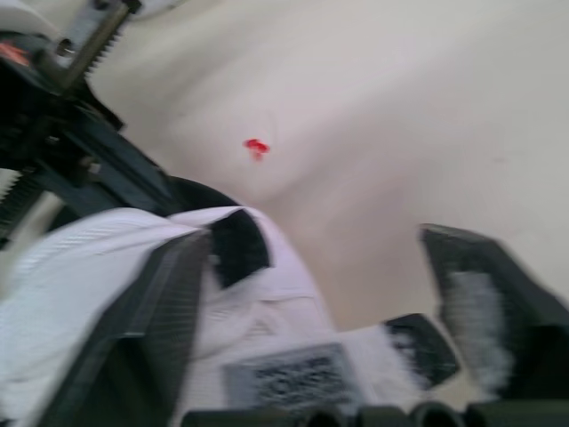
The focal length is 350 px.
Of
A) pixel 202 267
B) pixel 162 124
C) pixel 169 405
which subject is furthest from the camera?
pixel 162 124

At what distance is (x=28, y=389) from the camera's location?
8.5 cm

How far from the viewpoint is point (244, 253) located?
0.370ft

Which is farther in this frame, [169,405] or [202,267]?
[202,267]

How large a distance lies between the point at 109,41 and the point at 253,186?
0.079m

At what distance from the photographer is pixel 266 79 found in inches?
7.29

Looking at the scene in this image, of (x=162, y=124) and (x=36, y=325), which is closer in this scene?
(x=36, y=325)

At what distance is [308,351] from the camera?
0.294ft

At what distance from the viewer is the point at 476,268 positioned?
7.7cm

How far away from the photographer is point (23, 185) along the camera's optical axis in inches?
5.33

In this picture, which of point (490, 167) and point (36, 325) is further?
point (490, 167)

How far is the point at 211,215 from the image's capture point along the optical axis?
11.9 centimetres

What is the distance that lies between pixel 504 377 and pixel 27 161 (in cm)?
16.1

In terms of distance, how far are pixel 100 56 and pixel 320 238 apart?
0.107 m

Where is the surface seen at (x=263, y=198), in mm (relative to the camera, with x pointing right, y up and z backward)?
(-9, 8, -159)

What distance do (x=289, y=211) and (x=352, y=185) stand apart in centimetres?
3.1

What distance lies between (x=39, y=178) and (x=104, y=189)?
2.6 centimetres

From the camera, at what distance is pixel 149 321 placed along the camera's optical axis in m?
0.063

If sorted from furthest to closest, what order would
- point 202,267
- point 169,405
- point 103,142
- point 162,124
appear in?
point 162,124
point 103,142
point 202,267
point 169,405

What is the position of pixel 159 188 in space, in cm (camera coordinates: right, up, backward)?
(-4.8, 1.1, -13.3)

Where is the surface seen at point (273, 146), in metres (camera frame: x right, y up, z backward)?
(-0.005, 0.035, -0.169)

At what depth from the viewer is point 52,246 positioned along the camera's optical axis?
10.3 centimetres

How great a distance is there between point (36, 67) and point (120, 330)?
101 millimetres
